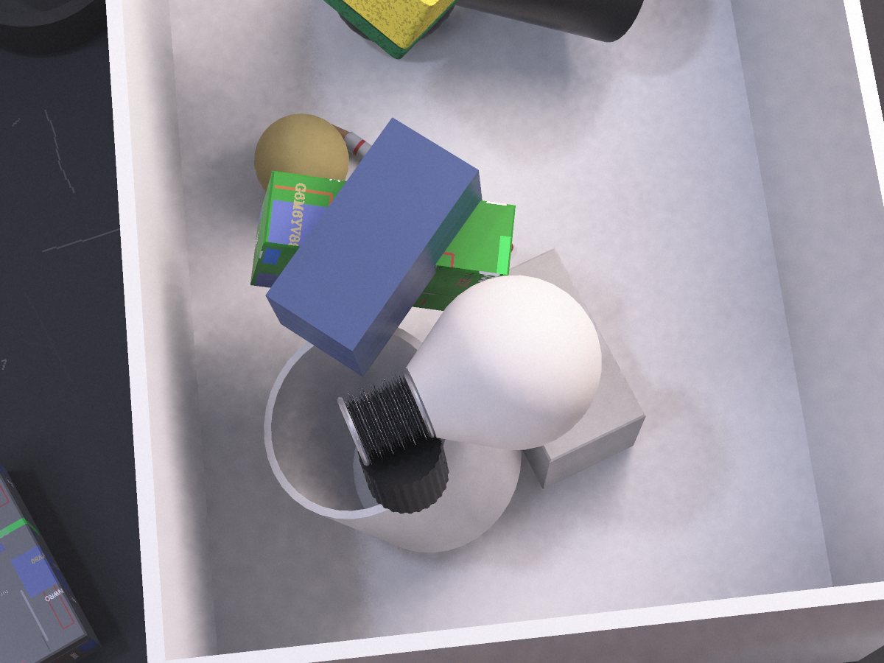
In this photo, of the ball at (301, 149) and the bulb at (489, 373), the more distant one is the ball.
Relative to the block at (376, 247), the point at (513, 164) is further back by 6.9 inches.
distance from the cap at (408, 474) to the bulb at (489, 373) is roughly 2.1 inches
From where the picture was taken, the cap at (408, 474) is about 25.0 inches away.
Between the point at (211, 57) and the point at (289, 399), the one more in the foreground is the point at (289, 399).
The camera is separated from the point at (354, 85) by 32.3 inches.
